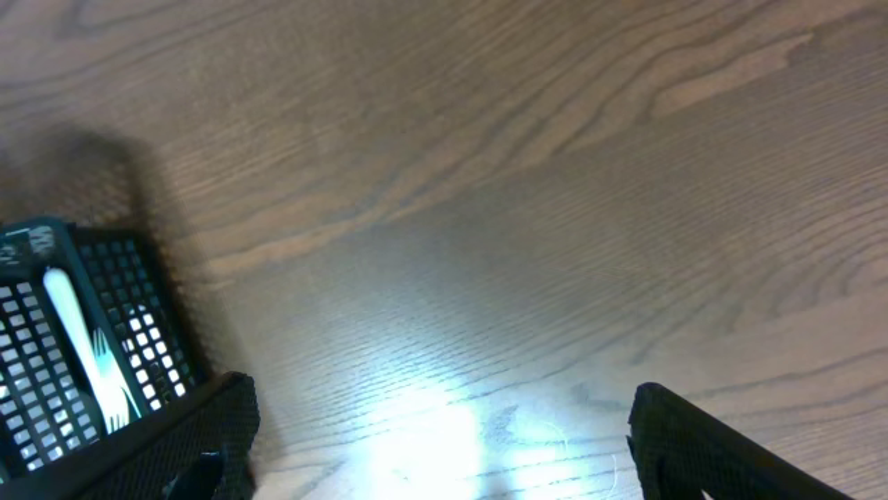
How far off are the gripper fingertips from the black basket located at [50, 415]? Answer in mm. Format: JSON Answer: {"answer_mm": 428}
